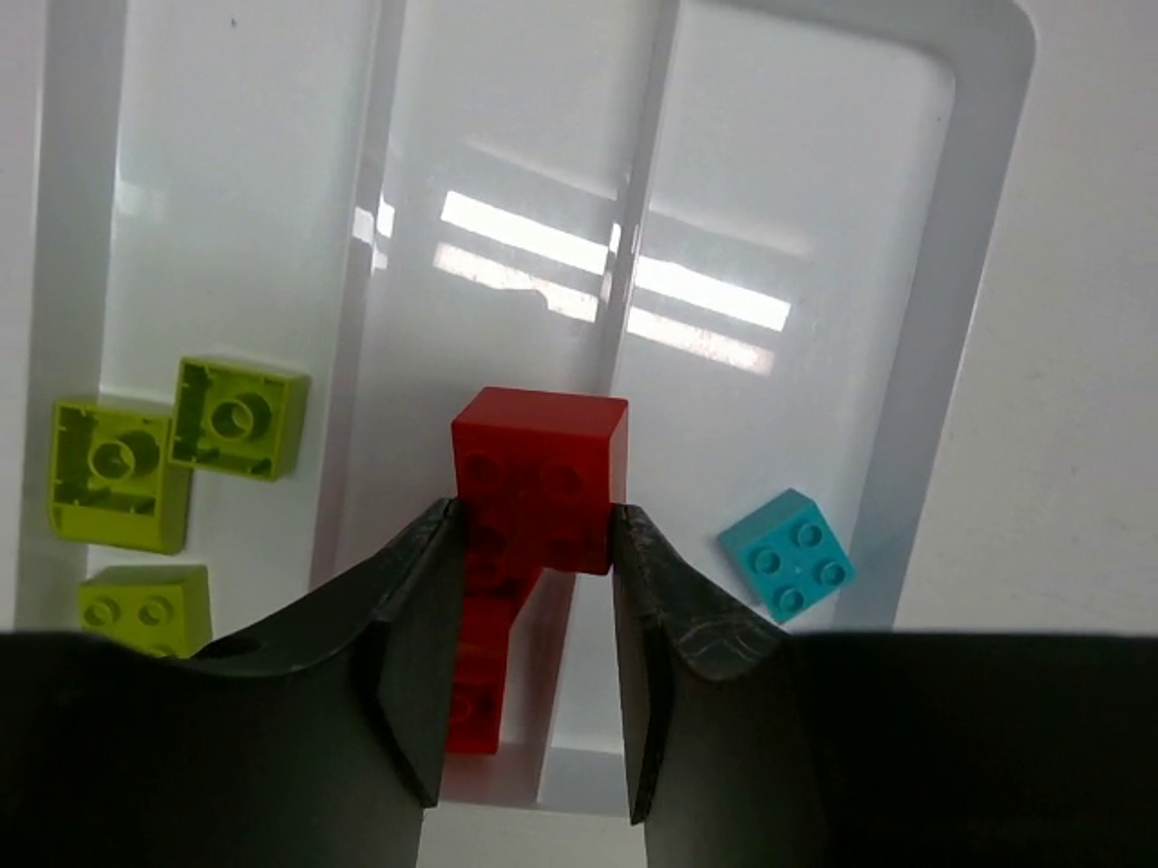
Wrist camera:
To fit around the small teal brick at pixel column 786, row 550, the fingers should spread three centimetres.
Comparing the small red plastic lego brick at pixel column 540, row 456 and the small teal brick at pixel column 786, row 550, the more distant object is the small teal brick.
